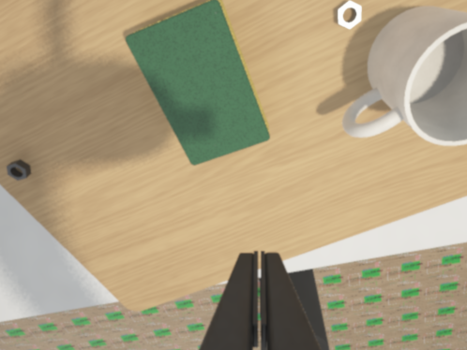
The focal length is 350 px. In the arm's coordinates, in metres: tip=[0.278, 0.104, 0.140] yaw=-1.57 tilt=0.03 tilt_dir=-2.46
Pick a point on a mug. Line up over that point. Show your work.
Mug: at (449, 78)
Going straight down, the gripper lands at: (254, 106)
Offset right in the image ≈ 0.159 m
Offset up in the image ≈ 0.013 m
Image right, in the arm's axes = (cos(yaw), sin(yaw)) = (cos(-1.57), sin(-1.57)) = (0.001, -1.000)
Image up, in the arm's axes = (-sin(yaw), cos(yaw)) = (1.000, 0.001)
Move = offset right × image right + offset up × image up = 0.159 × (0.001, -1.000) + 0.013 × (1.000, 0.001) = (0.013, -0.159) m
Target = tip + move = (0.278, 0.104) + (0.013, -0.159) = (0.291, -0.055) m
Distance to move = √(0.013² + (-0.159)²) = 0.160 m
Lined up already (within 0.02 m)? 0.160 ≥ 0.02, so no
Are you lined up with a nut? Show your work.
Nut: at (355, 17)
Going straight down, the gripper lands at: (254, 106)
Offset right in the image ≈ 0.075 m
Offset up in the image ≈ 0.059 m
Image right, in the arm's axes = (cos(yaw), sin(yaw)) = (cos(-1.57), sin(-1.57)) = (0.001, -1.000)
Image up, in the arm's axes = (-sin(yaw), cos(yaw)) = (1.000, 0.001)
Move = offset right × image right + offset up × image up = 0.075 × (0.001, -1.000) + 0.059 × (1.000, 0.001) = (0.059, -0.075) m
Target = tip + move = (0.278, 0.104) + (0.059, -0.075) = (0.337, 0.029) m
Distance to move = √(0.059² + (-0.075)²) = 0.095 m
Lined up (within 0.02 m)? 0.095 ≥ 0.02, so no
